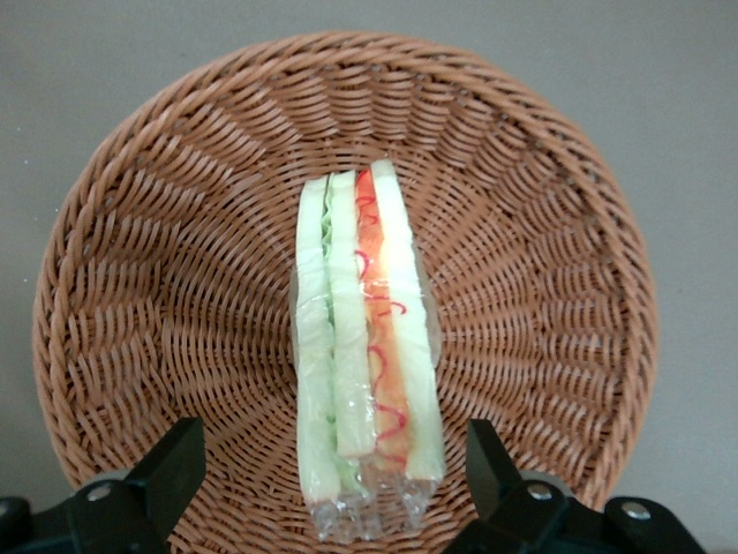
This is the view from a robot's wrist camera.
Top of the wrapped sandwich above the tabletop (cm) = 13.2
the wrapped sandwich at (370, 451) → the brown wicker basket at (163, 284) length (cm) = 16.3
